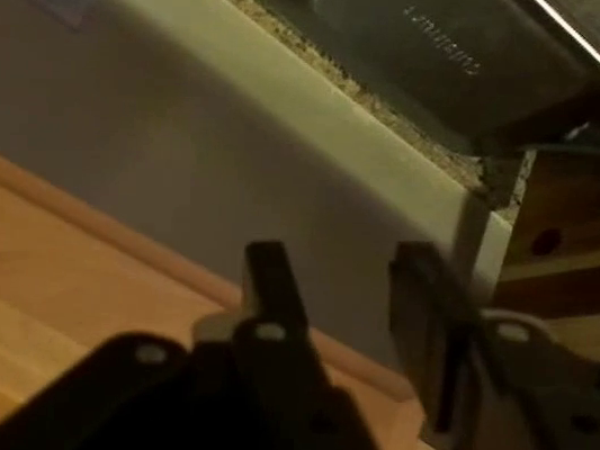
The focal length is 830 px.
How far does the bar handle @ (554, 10) lie from the point of view of this shot?
524 millimeters from the camera.
How far back from the point at (59, 389) is the point at (477, 114) along the optical axis?
587 millimeters more distance.
Range to the point at (487, 249)?
It's about 867 millimeters away.
Out of the point at (75, 173) and the point at (531, 441), which is closer in?
That would be the point at (531, 441).
depth from camera for the point at (55, 449)
Roughly 95 millimeters from the viewpoint.
The bar handle @ (554, 10) is how far from the point at (487, 249)?
About 378 millimeters, straight-line.
Range to the point at (293, 41)?
Roughly 791 millimeters from the viewpoint.
